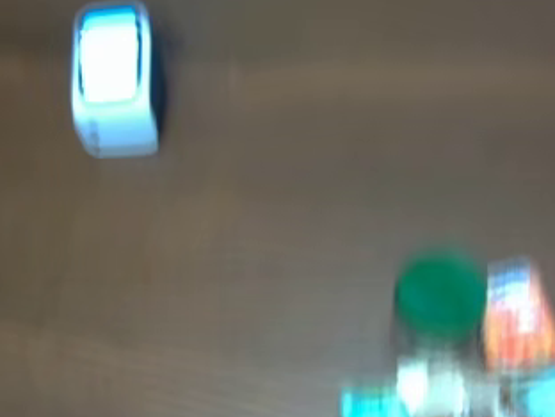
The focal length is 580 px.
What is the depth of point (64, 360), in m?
0.550
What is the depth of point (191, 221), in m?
0.595
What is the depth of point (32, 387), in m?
0.543
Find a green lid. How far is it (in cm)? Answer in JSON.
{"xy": [442, 284], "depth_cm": 42.4}
